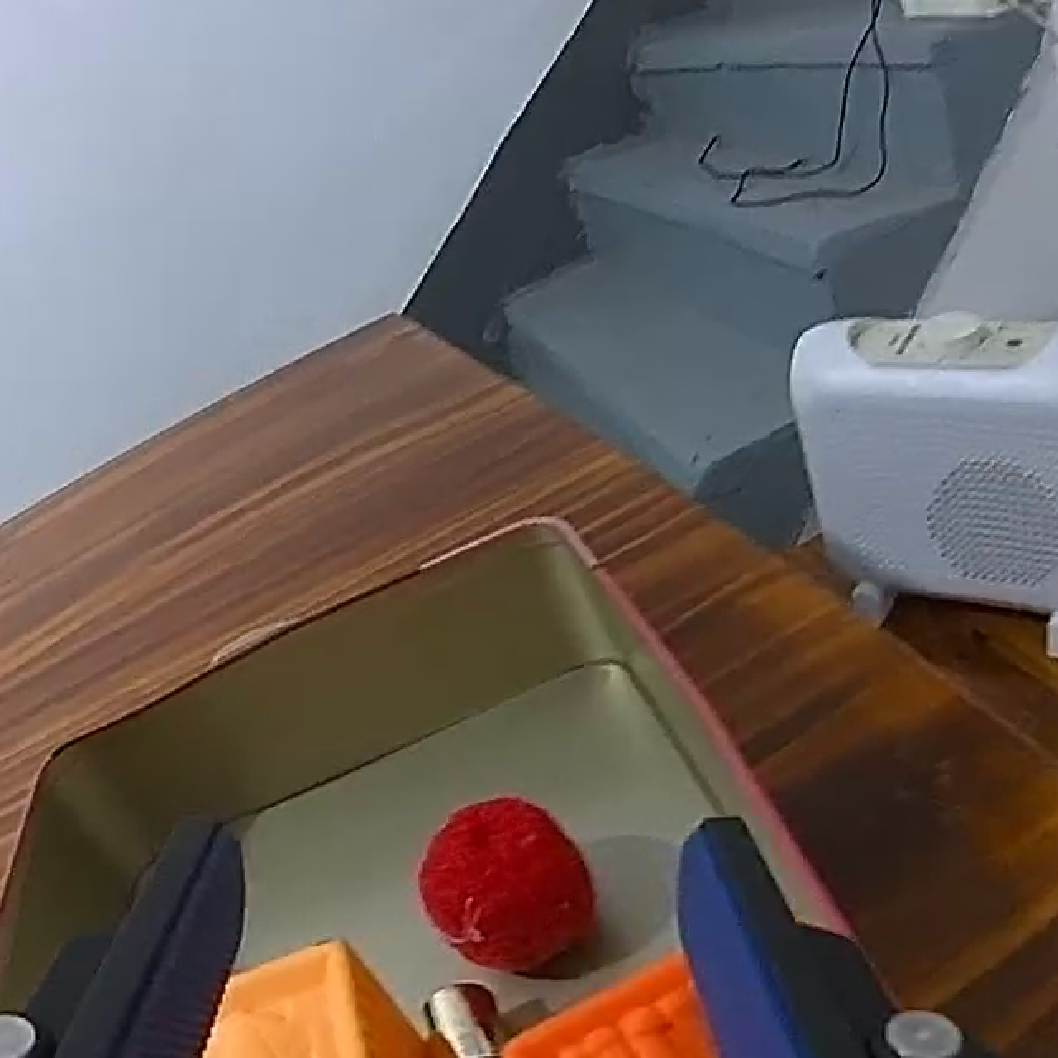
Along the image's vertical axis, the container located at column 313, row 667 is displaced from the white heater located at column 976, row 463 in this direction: down.
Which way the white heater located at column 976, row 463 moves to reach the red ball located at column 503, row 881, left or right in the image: left.
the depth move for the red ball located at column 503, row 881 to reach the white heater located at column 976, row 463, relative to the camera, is farther
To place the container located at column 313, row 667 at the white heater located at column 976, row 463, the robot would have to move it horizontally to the right in the image.
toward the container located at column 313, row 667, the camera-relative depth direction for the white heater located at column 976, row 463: closer
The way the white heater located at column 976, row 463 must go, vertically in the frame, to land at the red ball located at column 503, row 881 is down.
